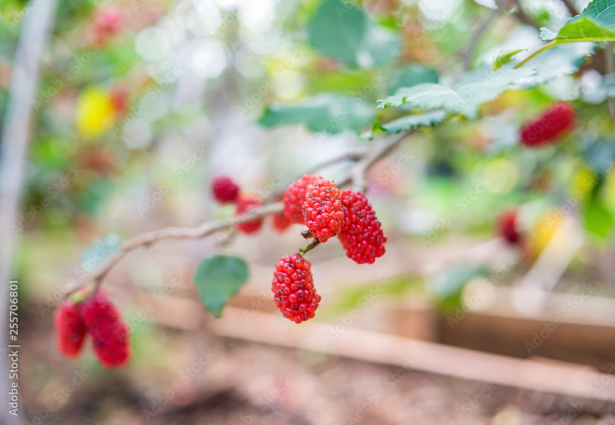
Question: Before the grasp: does the red mulberry at (361,229) fit within a 30 mm grip aperture? Yes or no?
Answer: Yes

Question: Before the grasp: does the unripe mulberry at (106,330) fit within a 30 mm grip aperture? Yes or no?
Answer: Yes

Question: Say which is more distant from the camera: the unripe mulberry at (106,330) or the red mulberry at (361,229). Tell me briefly.
Answer: The farther one is the unripe mulberry.

Question: How long does the red mulberry at (361,229) measure from end to end? Roughly is fine. Tell me briefly.
Answer: I'd put the red mulberry at (361,229) at 22 mm.

Question: I'd like the real length of the unripe mulberry at (106,330), please. Roughly is fine. Tell me briefly.
Answer: I'd guess 27 mm.

